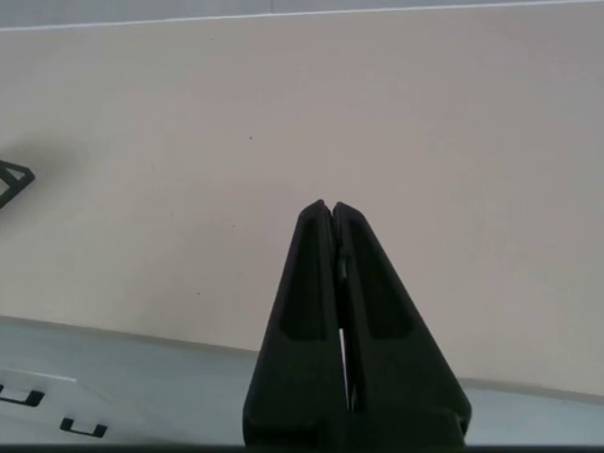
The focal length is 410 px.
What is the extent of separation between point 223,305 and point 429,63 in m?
0.393

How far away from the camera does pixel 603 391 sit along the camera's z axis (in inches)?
10.65

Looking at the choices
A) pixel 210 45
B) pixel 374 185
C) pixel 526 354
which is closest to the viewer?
pixel 526 354

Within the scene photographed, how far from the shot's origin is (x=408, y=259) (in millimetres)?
350

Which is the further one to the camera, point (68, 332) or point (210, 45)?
point (210, 45)

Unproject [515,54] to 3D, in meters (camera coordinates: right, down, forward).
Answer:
(0.264, -0.213, 0.506)

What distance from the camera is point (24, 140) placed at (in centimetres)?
52.9

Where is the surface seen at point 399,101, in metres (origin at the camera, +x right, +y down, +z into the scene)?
(0.114, -0.147, 0.481)

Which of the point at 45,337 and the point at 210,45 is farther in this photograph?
the point at 210,45

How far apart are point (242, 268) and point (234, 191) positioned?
0.093 metres

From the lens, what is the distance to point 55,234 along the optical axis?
1.392 feet

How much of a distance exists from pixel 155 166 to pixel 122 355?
0.669ft

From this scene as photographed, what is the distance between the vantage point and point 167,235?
0.402 metres

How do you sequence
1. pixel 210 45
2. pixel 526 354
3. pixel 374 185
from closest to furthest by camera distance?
pixel 526 354
pixel 374 185
pixel 210 45

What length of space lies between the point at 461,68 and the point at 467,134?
12.1cm

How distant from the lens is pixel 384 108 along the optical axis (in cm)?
47.5

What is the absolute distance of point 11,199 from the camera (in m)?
0.465

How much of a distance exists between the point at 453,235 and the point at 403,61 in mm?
279

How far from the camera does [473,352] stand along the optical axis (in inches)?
11.68

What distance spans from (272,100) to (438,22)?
272 mm

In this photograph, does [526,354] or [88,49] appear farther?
[88,49]

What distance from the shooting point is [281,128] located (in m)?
0.477

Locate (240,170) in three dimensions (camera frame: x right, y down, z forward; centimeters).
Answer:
(-6.5, -6.0, 44.2)
